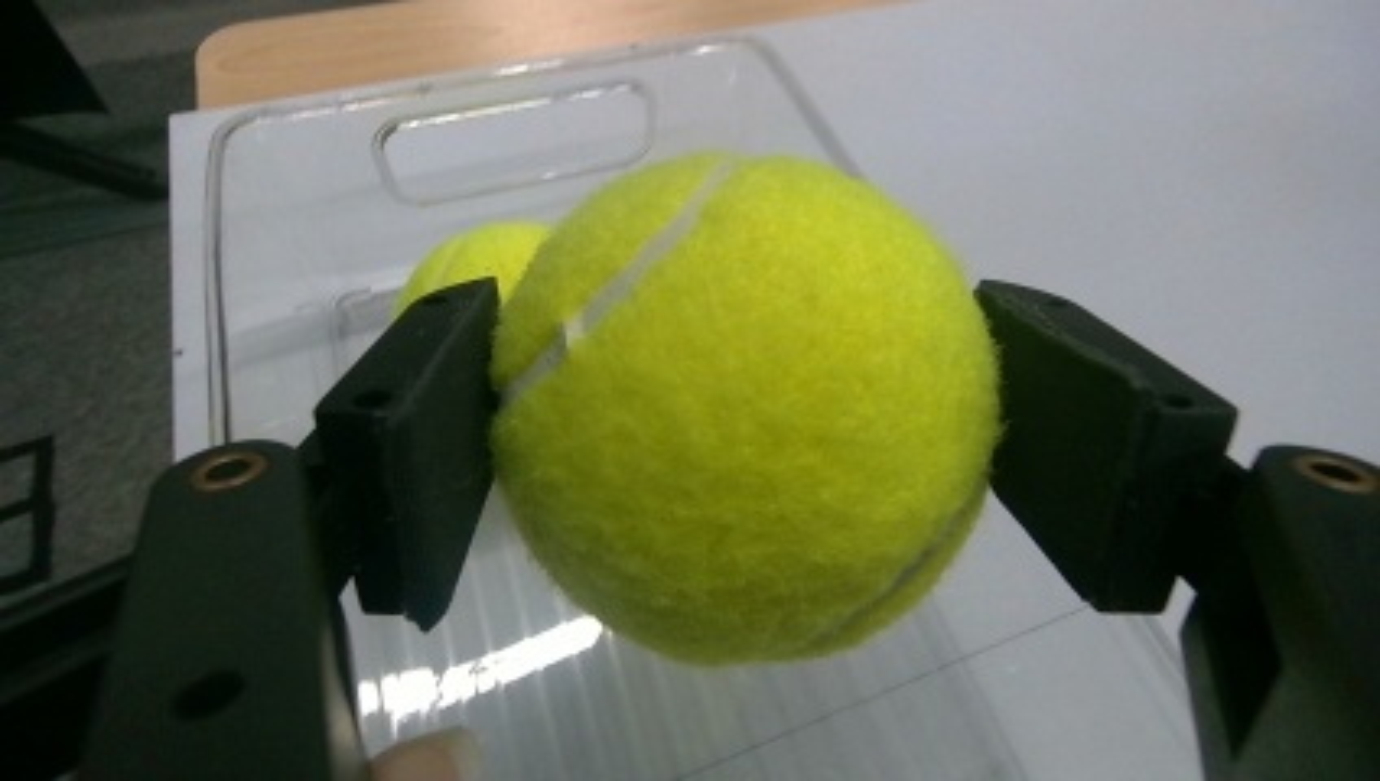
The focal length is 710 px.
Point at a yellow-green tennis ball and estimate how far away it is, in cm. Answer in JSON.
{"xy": [743, 362], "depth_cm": 7.9}
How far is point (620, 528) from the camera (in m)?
0.085
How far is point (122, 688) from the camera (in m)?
0.050
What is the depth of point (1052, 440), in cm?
9.0
